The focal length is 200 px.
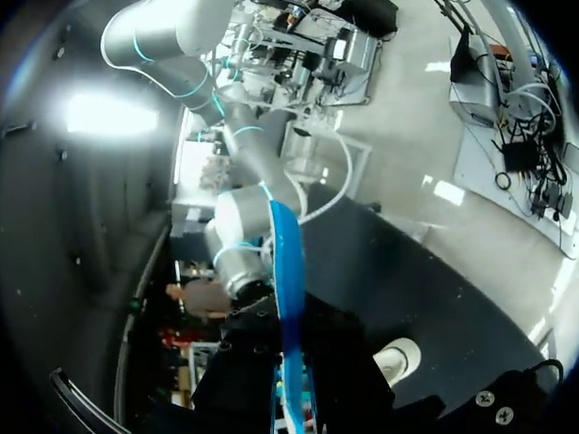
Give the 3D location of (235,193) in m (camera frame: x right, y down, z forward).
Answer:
(-0.094, -0.042, 0.340)

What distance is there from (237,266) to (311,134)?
3.695ft

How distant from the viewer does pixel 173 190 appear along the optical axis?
4739 millimetres

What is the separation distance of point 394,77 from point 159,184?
5.268m

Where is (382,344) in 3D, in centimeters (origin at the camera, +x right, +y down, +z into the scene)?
(19.7, 26.6, 32.4)

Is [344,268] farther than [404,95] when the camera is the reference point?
No

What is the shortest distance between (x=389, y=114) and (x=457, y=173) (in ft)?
2.458

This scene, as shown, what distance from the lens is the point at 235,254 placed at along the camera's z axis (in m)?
0.371

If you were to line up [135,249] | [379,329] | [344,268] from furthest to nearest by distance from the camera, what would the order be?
[135,249] → [344,268] → [379,329]

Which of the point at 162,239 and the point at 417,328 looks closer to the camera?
the point at 417,328

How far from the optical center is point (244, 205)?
33.1 cm

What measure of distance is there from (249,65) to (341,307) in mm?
3546

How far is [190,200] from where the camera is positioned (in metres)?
5.014

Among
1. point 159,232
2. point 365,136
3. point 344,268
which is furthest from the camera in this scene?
point 159,232

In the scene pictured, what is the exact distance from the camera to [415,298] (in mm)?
284

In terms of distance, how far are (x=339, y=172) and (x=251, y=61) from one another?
2.579 meters

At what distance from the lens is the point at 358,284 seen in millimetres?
438

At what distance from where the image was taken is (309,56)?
1.599 meters

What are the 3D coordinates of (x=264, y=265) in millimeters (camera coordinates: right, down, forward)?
(-50, 95, 385)

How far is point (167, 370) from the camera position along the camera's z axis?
169.3 cm

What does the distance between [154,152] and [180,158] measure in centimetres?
72.8

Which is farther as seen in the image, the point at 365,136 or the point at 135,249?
the point at 135,249

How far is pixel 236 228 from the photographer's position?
33.2cm
